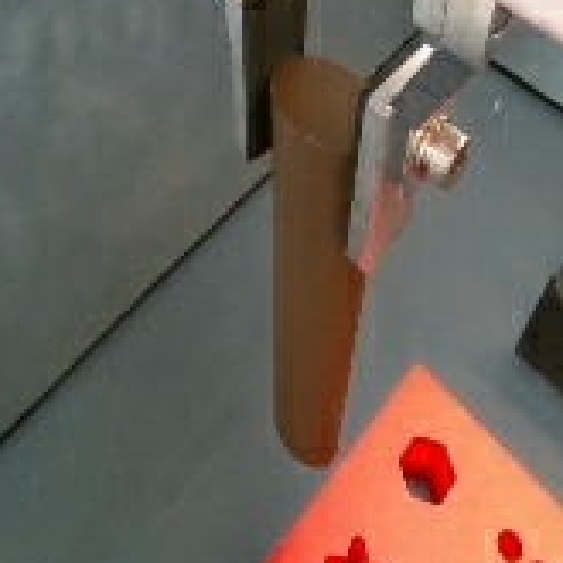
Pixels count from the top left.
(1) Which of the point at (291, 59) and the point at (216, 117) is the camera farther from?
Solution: point at (216, 117)
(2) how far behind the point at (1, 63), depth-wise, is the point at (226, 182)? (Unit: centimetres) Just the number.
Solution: 10.0
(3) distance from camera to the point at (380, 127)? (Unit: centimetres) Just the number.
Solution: 11.8
